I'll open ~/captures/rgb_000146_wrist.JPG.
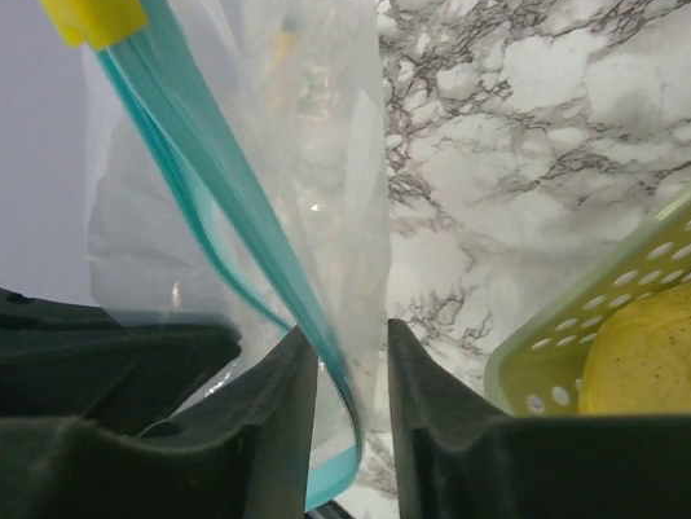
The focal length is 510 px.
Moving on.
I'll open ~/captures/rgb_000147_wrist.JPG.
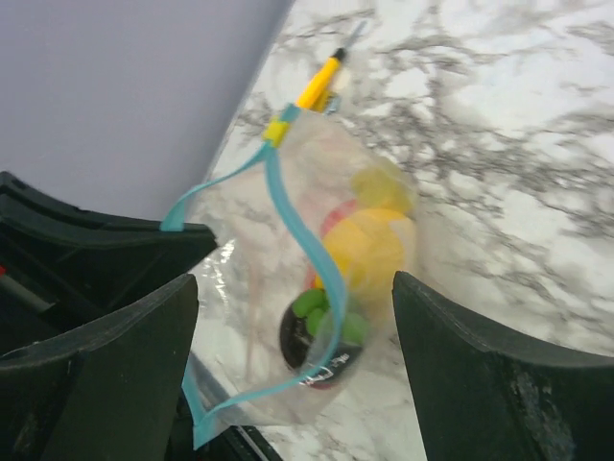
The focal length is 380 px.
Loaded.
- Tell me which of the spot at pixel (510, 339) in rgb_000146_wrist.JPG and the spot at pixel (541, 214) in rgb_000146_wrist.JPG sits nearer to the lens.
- the spot at pixel (510, 339) in rgb_000146_wrist.JPG
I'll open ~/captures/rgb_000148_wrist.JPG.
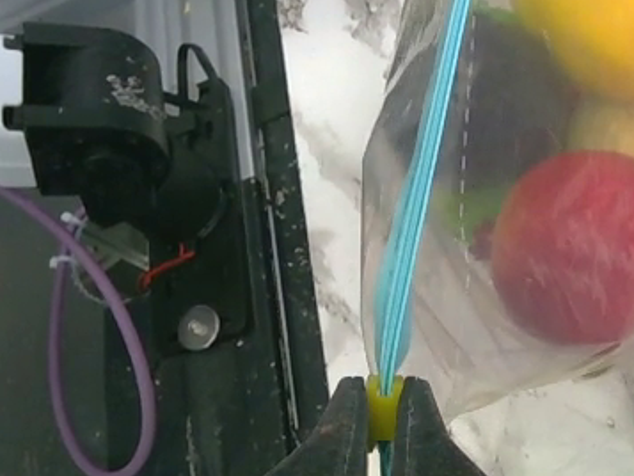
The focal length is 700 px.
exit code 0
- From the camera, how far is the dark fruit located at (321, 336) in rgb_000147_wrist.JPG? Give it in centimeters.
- 21.4 cm
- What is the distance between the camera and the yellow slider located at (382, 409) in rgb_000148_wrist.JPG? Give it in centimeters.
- 12.2 cm
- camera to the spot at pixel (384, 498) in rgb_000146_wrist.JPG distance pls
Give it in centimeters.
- 42.0 cm
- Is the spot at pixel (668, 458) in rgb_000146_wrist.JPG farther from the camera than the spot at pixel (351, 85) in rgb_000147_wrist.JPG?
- no
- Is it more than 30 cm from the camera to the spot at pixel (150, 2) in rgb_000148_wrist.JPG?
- yes
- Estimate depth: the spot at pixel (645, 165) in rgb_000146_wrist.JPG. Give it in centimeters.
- 22.7 cm
